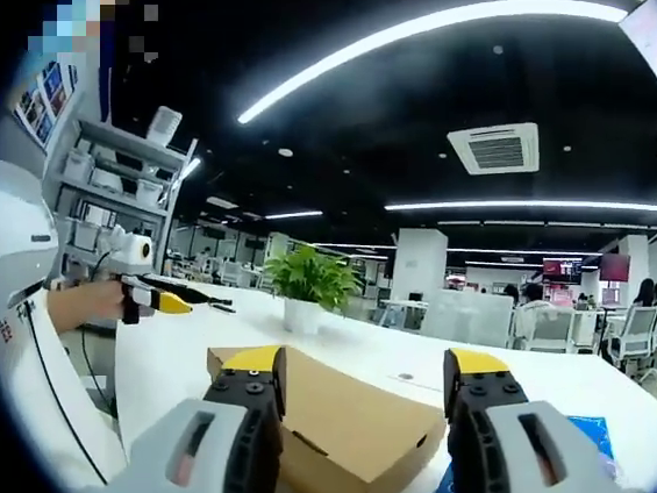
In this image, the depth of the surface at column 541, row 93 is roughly 118 cm.
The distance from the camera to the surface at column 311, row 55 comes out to 164 cm.
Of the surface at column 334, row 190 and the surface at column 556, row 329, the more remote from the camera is the surface at column 334, row 190.
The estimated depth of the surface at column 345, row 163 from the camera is 341 cm.
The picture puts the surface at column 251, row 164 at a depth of 395 cm.
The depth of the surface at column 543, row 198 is 264 cm.
